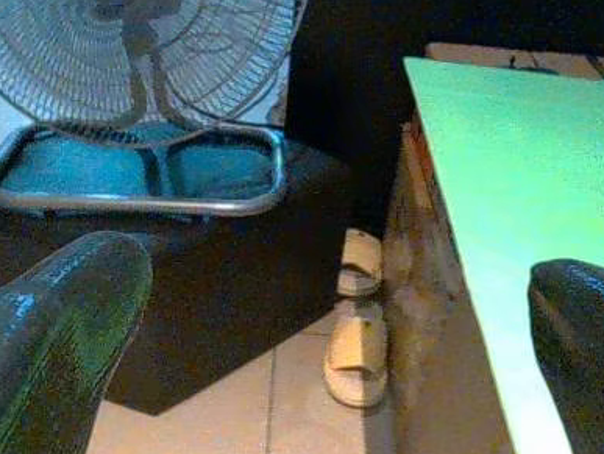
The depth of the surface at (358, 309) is 39 inches.
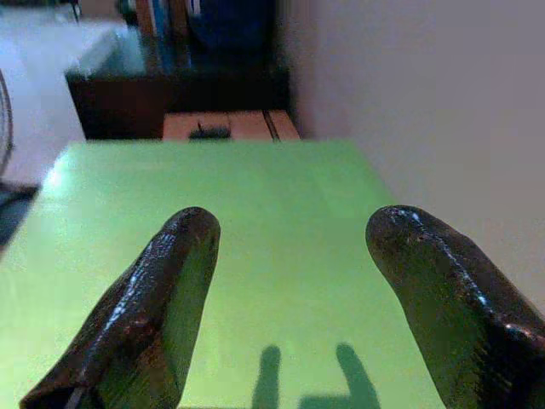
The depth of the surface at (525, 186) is 10 inches.
